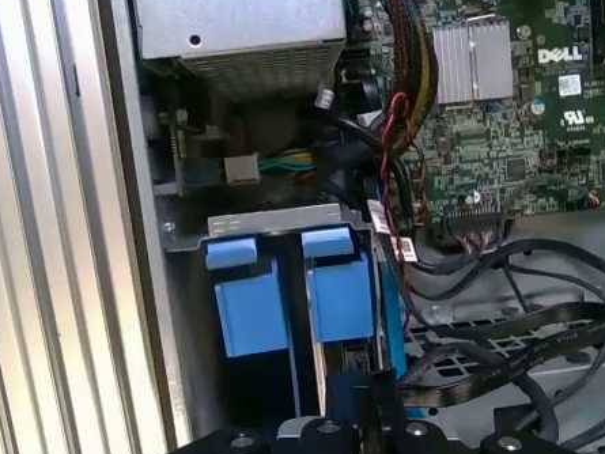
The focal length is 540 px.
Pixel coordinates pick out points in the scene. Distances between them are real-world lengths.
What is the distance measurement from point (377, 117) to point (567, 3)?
14.4cm

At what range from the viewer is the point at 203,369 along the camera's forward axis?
213mm

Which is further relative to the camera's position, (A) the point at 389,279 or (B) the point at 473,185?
(B) the point at 473,185

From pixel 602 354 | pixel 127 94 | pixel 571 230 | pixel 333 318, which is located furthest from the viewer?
pixel 571 230

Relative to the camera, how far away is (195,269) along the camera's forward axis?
191mm

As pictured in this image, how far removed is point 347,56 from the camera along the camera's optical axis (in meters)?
0.299

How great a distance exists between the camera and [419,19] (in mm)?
238

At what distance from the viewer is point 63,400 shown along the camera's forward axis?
0.344m

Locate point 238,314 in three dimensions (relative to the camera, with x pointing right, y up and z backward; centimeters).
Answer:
(-2.2, -3.0, -18.3)

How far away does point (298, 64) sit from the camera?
0.646ft

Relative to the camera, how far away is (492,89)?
0.306 meters

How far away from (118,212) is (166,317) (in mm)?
179

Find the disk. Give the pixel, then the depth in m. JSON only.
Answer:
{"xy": [337, 297], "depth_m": 0.183}

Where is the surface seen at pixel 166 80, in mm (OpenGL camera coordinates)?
(-48, 52, -191)

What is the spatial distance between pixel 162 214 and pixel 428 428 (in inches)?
4.17

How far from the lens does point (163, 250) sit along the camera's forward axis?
0.172m

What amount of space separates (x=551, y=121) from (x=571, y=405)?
0.532 feet

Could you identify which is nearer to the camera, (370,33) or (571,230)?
(370,33)
